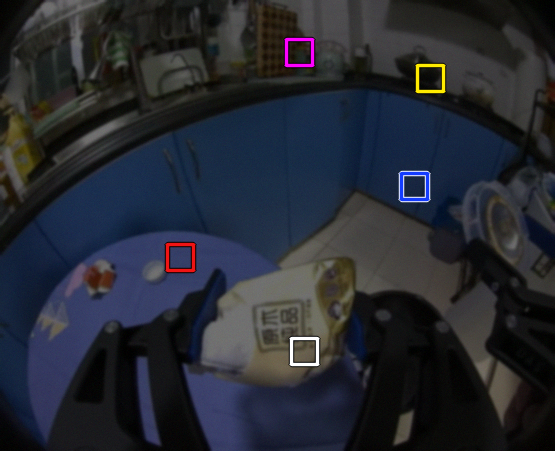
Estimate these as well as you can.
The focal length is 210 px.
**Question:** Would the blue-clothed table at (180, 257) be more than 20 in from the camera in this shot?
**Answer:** No

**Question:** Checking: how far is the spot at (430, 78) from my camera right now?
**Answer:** In this image, the depth of the spot at (430, 78) is roughly 30.6 in.

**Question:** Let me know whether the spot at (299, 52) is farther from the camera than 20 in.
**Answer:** Yes

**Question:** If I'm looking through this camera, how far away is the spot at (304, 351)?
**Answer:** The distance between the camera and the spot at (304, 351) comes out to 2.9 in.

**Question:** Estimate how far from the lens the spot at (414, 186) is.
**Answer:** From the lens, the spot at (414, 186) is about 41.8 in away.

